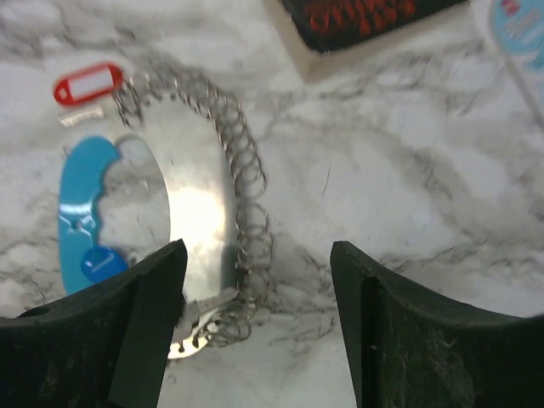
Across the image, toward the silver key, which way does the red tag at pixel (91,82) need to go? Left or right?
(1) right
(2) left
1
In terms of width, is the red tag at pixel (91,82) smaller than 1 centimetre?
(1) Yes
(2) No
2
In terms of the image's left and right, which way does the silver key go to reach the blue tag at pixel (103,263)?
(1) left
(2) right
1
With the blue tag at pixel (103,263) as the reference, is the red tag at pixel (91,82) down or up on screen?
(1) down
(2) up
2
